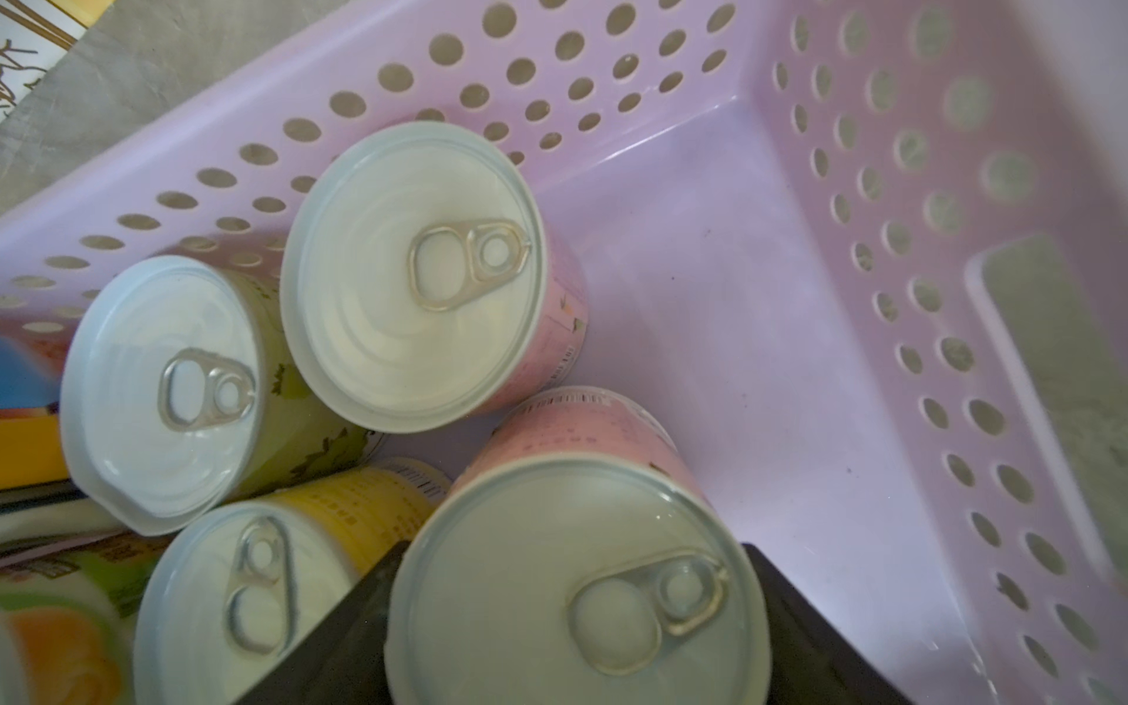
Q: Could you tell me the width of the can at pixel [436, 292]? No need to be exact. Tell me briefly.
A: 7 cm or so.
